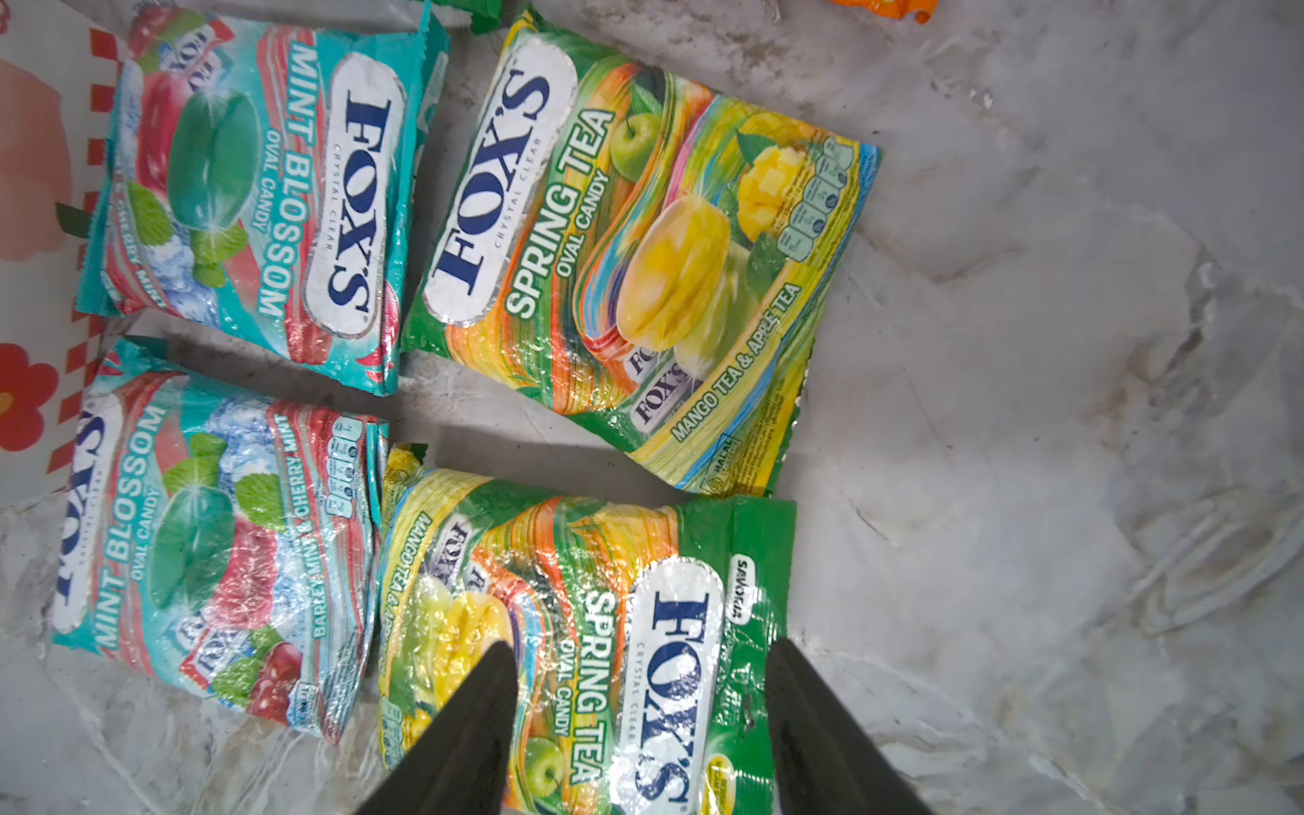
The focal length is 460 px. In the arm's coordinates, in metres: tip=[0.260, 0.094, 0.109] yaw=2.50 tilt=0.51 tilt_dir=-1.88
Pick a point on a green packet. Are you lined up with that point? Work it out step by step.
Green packet: at (654, 213)
Where the gripper would land: (669, 562)
Offset right in the picture ≈ -0.005 m
Offset up in the picture ≈ 0.114 m
Picture right, in the arm's axes = (cos(yaw), sin(yaw)) = (cos(2.50), sin(2.50)) = (-0.801, 0.598)
Picture up, in the arm's axes = (-sin(yaw), cos(yaw)) = (-0.598, -0.801)
Move = offset right * picture right + offset up * picture up = -0.005 * (-0.801, 0.598) + 0.114 * (-0.598, -0.801) = (-0.064, -0.094) m
Target = tip + move = (0.260, 0.094) + (-0.064, -0.094) = (0.196, 0.000) m
Length of the move = sqrt((-0.064)^2 + (-0.094)^2) = 0.114 m
Lined up (within 0.02 m)? 0.114 >= 0.02, so no
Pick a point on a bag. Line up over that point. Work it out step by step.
Bag: at (219, 558)
Where the gripper would land: (669, 562)
Offset right in the picture ≈ -0.184 m
Offset up in the picture ≈ -0.008 m
Picture right, in the arm's axes = (cos(yaw), sin(yaw)) = (cos(2.50), sin(2.50)) = (-0.801, 0.598)
Picture up, in the arm's axes = (-sin(yaw), cos(yaw)) = (-0.598, -0.801)
Move = offset right * picture right + offset up * picture up = -0.184 * (-0.801, 0.598) + (-0.008) * (-0.598, -0.801) = (0.152, -0.104) m
Target = tip + move = (0.260, 0.094) + (0.152, -0.104) = (0.412, -0.010) m
Length of the move = sqrt(0.152^2 + (-0.104)^2) = 0.184 m
Lined up already (within 0.02 m)? 0.184 >= 0.02, so no
